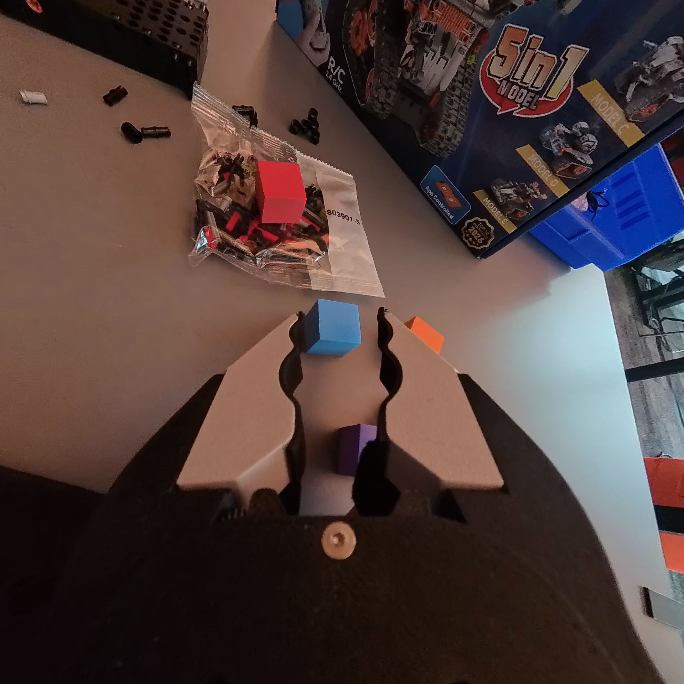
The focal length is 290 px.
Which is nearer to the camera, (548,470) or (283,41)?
(548,470)

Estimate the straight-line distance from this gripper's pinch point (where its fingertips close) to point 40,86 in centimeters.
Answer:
21.8

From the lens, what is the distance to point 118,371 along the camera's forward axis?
0.437 feet

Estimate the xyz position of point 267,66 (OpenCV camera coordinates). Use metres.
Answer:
(-0.067, -0.246, 0.257)

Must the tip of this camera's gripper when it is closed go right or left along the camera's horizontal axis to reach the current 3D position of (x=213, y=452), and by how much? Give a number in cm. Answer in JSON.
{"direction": "left", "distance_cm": 3.1}

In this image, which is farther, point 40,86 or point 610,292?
point 610,292

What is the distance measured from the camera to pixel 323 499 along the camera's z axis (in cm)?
15.1

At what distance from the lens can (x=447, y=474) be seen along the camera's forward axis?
64 mm

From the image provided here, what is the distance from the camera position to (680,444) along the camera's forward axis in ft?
5.869

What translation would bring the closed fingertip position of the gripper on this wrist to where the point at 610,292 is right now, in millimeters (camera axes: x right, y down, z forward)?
(2001, -354, 1991)

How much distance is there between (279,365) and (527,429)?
0.755 feet

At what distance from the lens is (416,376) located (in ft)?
0.304

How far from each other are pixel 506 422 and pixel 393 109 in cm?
29.4

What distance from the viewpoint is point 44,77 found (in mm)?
167

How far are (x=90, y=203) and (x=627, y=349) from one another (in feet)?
9.013

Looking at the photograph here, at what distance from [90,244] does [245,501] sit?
0.160m

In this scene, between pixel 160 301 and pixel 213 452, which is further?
pixel 160 301

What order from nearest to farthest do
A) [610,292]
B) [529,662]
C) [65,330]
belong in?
[529,662] < [65,330] < [610,292]

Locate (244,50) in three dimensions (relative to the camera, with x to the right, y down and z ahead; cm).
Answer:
(-8.5, -25.6, 25.2)

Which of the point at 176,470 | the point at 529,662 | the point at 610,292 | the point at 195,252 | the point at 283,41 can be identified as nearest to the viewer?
the point at 529,662

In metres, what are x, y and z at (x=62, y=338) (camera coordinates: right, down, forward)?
(-0.125, -0.002, 0.129)

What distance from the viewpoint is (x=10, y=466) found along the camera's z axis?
109 mm

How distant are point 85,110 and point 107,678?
25.6 cm

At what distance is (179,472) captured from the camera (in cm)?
6.4

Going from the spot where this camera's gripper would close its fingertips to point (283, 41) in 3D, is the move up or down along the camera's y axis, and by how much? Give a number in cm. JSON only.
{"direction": "up", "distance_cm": 27.9}

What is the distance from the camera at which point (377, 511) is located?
15.5 centimetres

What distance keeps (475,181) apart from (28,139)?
297mm
